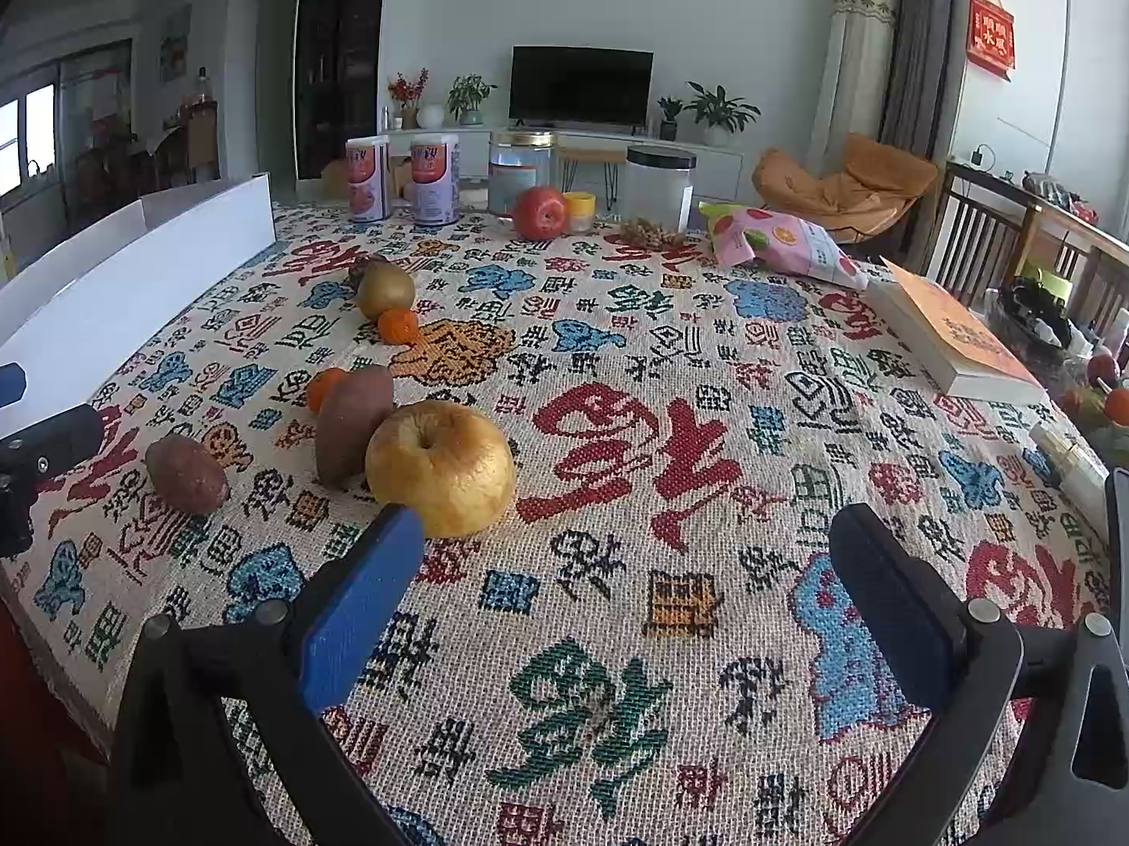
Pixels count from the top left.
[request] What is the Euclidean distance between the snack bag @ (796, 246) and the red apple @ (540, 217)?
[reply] I'd say 29.5cm.
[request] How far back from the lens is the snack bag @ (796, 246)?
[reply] Its depth is about 51.7cm.
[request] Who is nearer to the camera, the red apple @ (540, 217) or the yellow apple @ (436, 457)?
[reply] The yellow apple, I think.
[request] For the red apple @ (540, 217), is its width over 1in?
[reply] yes
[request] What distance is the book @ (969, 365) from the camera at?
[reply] I'd estimate 34.3cm.
